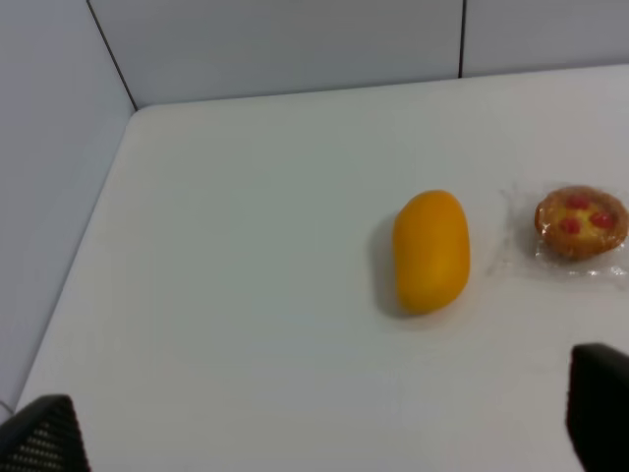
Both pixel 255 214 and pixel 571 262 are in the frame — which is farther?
pixel 255 214

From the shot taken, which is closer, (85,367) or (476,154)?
(85,367)

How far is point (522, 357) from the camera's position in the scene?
18.41 inches

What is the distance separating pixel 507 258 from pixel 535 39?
29.2cm

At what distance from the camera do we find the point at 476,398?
1.474 feet

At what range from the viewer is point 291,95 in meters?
0.748

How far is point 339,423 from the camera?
0.450 meters

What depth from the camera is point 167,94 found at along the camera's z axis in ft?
2.502

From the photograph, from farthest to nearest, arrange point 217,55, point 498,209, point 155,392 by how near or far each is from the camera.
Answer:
point 217,55 > point 498,209 > point 155,392

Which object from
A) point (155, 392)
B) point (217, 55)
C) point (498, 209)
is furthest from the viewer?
point (217, 55)

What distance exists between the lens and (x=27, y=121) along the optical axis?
1.819 ft

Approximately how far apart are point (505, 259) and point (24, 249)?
1.413 feet

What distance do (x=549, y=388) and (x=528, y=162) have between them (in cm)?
25.3

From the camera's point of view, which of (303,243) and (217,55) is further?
(217,55)

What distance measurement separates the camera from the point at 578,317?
1.593 feet

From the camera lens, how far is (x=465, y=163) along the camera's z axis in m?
0.624

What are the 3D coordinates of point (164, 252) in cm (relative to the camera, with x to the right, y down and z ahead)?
(-14.8, 2.0, 59.5)

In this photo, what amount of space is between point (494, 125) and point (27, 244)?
1.603 feet

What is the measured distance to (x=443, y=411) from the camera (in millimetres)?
446

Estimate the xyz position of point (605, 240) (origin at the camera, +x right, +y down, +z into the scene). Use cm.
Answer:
(24.1, 0.7, 49.7)

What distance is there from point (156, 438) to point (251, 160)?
0.323 meters

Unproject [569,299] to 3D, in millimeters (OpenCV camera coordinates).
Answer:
(211, 55, 498)

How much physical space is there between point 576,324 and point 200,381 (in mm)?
306
